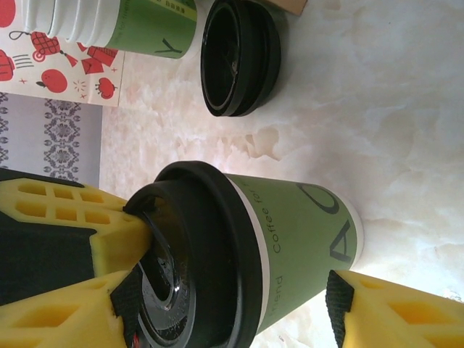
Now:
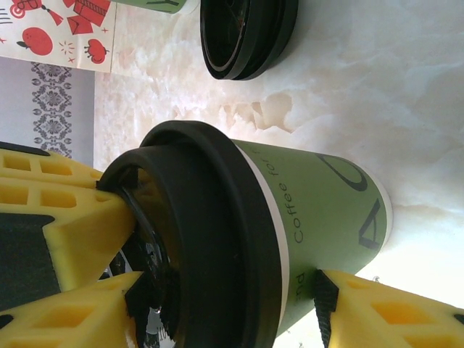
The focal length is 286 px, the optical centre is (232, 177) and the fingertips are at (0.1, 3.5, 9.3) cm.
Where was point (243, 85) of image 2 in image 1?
[238, 120]
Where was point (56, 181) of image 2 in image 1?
[94, 206]
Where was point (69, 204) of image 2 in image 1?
[105, 221]
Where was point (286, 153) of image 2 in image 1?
[271, 184]
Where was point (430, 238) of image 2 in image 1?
[392, 246]
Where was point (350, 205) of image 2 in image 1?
[323, 225]
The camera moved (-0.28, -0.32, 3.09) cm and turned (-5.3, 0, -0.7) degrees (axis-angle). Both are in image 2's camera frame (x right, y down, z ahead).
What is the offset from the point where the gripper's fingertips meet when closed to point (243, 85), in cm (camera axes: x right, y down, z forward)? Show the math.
Same point in image 1: (238, 120)
Lens distortion: small
Corrected for the turn = (238, 120) rotated by (5.3, 0, 0.7) degrees = (239, 92)
Shift in y = 92 - 85 = 7 px, too small to triangulate
Depth: about 22.8 cm
Right of the camera = (x - centre x) * depth / focal length = (243 - 232) * 22.8 / 286 = 0.9 cm
Down from the camera = (y - centre y) * depth / focal length = (85 - 177) * 22.8 / 286 = -7.3 cm
From the fingertips = (right, down, depth) - fingertips = (0.9, -7.3, 22.8) - (0.1, 3.5, 9.3) = (0.8, -10.8, 13.5) cm
Between the fingers? no
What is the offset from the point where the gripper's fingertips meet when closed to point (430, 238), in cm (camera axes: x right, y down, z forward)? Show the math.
Same point in image 1: (392, 246)
Lens distortion: small
Corrected for the turn = (392, 246) rotated by (5.3, 0, 0.7) degrees = (388, 220)
Shift in x = 388 - 430 = -42 px
Pixels from centre = 388 - 232 = 156 px
Depth = (focal length * move right - pixels from centre * move ahead) / shift = (286 * (-0.28) - 156 * 3.09) / (-42) = (-80.08 - 482.04) / (-42) = -562.12 / (-42) = 13.4 cm
Right of the camera = (x - centre x) * depth / focal length = (430 - 232) * 13.4 / 286 = 9.3 cm
Down from the camera = (y - centre y) * depth / focal length = (238 - 177) * 13.4 / 286 = 2.9 cm
From the fingertips = (right, down, depth) - fingertips = (9.3, 2.9, 13.4) - (0.1, 3.5, 9.3) = (9.2, -0.6, 4.1) cm
Between the fingers? no
